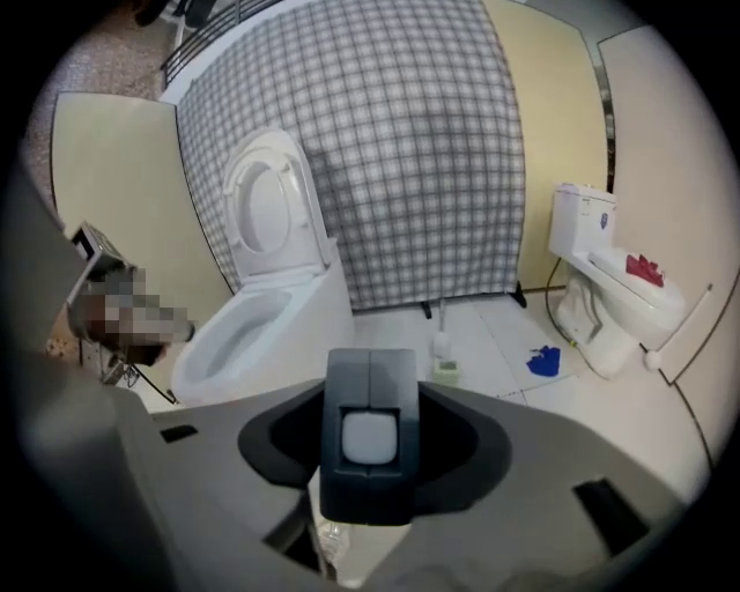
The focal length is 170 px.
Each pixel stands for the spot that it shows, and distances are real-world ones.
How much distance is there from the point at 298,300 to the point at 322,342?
0.513 ft

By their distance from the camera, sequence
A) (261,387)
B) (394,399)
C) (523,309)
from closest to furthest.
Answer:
(394,399), (261,387), (523,309)

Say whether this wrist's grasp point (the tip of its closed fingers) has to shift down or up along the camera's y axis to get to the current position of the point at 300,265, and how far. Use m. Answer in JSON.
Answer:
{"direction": "up", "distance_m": 0.146}

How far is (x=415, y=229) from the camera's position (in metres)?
0.76

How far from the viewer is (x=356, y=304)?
99.7cm

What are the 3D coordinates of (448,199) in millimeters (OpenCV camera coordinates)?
(333, -404, 668)

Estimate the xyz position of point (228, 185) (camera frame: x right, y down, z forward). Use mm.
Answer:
(-514, -387, 466)

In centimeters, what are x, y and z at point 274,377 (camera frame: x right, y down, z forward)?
(-19.8, 17.4, 31.1)

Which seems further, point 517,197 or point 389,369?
point 517,197

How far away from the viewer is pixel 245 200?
1.724 ft

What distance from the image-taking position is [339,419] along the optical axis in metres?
0.07

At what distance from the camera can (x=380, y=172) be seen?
24.98 inches

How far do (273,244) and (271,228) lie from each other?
0.199 ft

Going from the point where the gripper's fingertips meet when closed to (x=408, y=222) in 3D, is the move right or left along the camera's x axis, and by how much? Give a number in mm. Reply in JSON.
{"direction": "right", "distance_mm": 175}

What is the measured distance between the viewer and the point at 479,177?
23.50 inches

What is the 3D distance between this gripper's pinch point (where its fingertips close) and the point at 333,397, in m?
0.03

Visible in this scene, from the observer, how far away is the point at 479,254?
2.566 feet

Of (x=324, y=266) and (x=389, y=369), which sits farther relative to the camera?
(x=324, y=266)

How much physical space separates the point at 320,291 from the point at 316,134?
0.65 meters

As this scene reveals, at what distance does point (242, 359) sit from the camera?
0.930 ft

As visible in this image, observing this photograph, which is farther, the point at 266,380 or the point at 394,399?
the point at 266,380

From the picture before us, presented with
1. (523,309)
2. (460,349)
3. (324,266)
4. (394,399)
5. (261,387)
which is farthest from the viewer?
(523,309)

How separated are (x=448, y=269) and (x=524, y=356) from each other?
53.5cm

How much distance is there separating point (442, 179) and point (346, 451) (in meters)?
0.84

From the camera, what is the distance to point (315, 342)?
473 mm

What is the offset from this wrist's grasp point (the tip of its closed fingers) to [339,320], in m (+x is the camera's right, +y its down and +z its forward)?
(-0.115, 0.056, 0.553)

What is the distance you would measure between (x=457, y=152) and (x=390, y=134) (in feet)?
0.92
